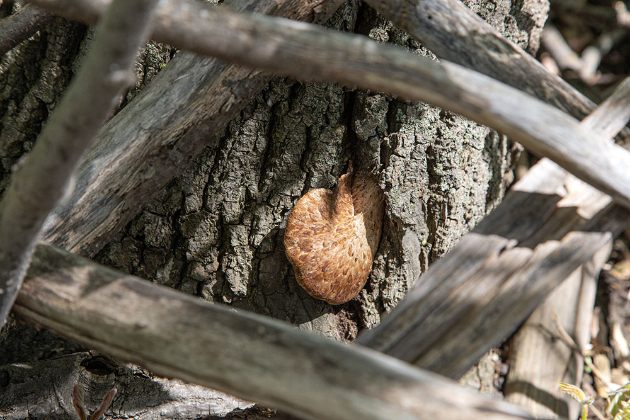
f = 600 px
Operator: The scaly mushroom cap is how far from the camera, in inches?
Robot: 25.2 in
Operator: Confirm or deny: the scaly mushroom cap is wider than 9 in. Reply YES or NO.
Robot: NO
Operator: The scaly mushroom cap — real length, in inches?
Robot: 5.5 in
